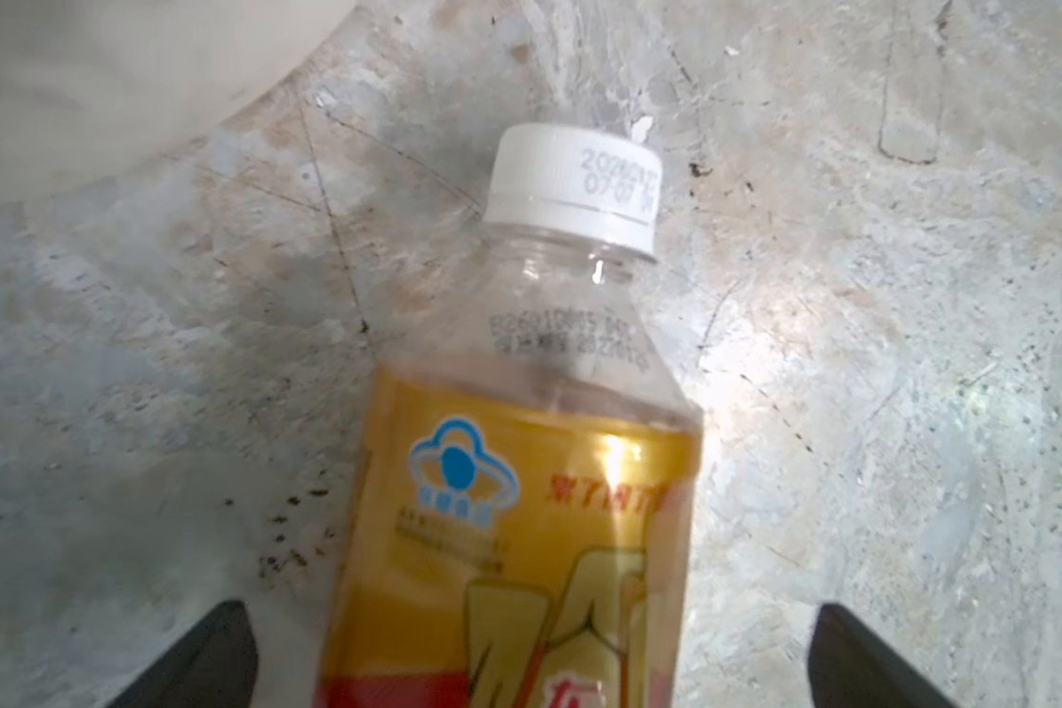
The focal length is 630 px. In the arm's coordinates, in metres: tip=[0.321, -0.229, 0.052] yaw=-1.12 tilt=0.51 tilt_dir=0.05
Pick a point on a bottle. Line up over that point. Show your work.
Bottle: at (491, 705)
Going straight down, the gripper lands at: (525, 635)
Error right in the picture ≈ -0.007 m
Error up in the picture ≈ -0.002 m
Picture right, in the arm's axes = (cos(yaw), sin(yaw)) = (cos(-1.12), sin(-1.12)) = (0.436, -0.900)
Picture up, in the arm's axes = (-sin(yaw), cos(yaw)) = (0.900, 0.436)
Move = error right × picture right + error up × picture up = -0.007 × (0.436, -0.900) + (-0.002) × (0.900, 0.436) = (-0.005, 0.005) m
Target = tip + move = (0.321, -0.229) + (-0.005, 0.005) = (0.316, -0.224) m
Distance to move = √((-0.005)² + 0.005²) = 0.007 m
Lined up before the move (within 0.02 m)? 0.007 < 0.02, so yes
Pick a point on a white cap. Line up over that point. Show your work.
White cap: at (578, 180)
Going straight down, the gripper lands at: (525, 635)
Error right in the picture ≈ 0.010 m
Error up in the picture ≈ 0.064 m
Picture right, in the arm's axes = (cos(yaw), sin(yaw)) = (cos(-1.12), sin(-1.12)) = (0.436, -0.900)
Picture up, in the arm's axes = (-sin(yaw), cos(yaw)) = (0.900, 0.436)
Move = error right × picture right + error up × picture up = 0.010 × (0.436, -0.900) + 0.064 × (0.900, 0.436) = (0.062, 0.019) m
Target = tip + move = (0.321, -0.229) + (0.062, 0.019) = (0.383, -0.210) m
Distance to move = √(0.062² + 0.019²) = 0.065 m
Lined up before the move (within 0.02 m)? 0.065 ≥ 0.02, so no
